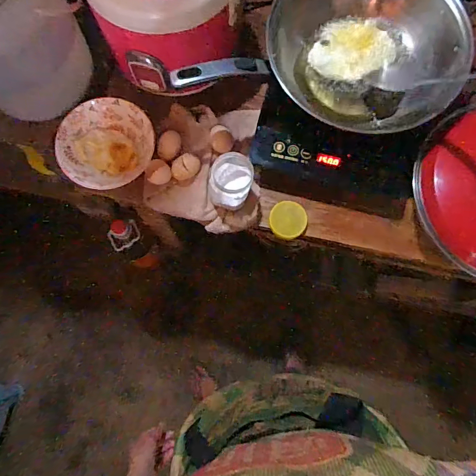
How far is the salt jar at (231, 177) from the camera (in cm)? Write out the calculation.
Endpoints: (231, 151), (231, 210)
Physical size ~ 10.4 cm
Apparent size = 210 - 151 = 59 px
Focal length ~ 380 px
Distance = focal length * physical size / apparent size = 380 * 10.4 / 59 = 67.0 cm
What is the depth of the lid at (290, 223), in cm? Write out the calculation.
Endpoints: (288, 200), (288, 240)
Physical size ~ 7.4 cm
Apparent size = 240 - 200 = 40 px
Distance = focal length * physical size / apparent size = 380 * 7.4 / 40 = 70.3 cm
